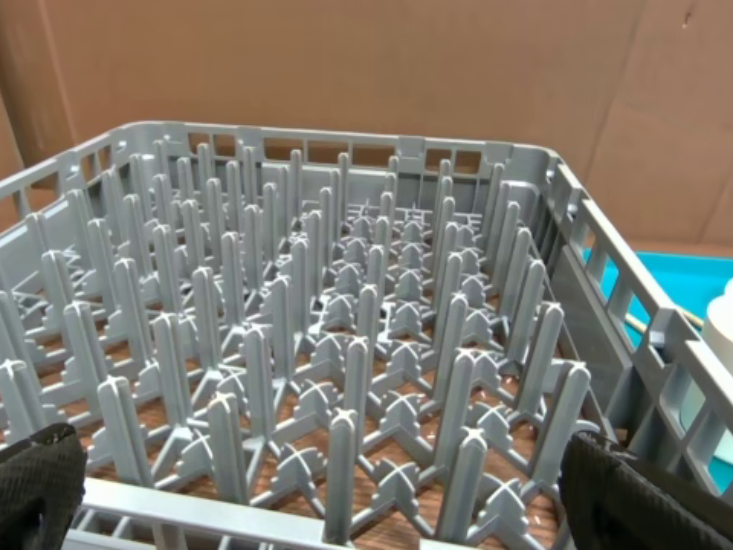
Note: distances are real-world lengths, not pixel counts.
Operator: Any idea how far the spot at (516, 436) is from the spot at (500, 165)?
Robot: 323 millimetres.
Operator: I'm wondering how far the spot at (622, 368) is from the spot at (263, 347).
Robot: 210 millimetres.
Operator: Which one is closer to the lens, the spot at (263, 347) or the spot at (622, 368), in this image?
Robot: The spot at (263, 347).
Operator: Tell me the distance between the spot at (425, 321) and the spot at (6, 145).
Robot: 639 millimetres.
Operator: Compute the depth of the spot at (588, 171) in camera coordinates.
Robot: 573 millimetres.
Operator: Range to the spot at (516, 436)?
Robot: 312 millimetres.
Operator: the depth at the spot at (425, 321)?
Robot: 404 millimetres.
